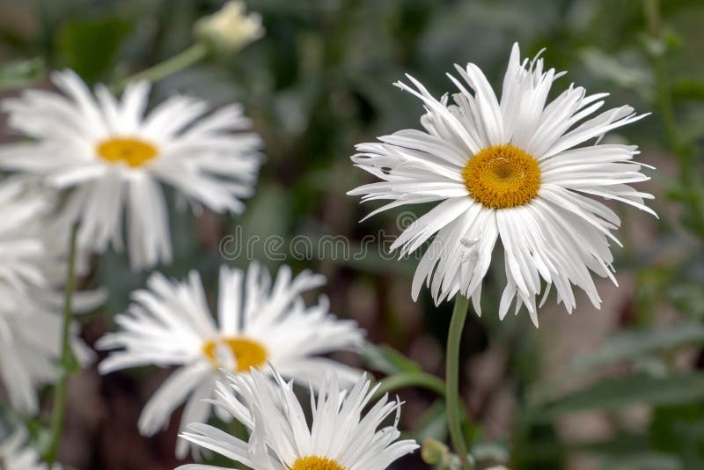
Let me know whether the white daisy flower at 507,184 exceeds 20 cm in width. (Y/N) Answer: N
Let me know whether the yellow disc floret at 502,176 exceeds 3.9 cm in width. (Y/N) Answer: N
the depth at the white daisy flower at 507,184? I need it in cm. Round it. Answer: 41 cm
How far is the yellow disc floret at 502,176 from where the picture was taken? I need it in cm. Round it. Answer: 42 cm
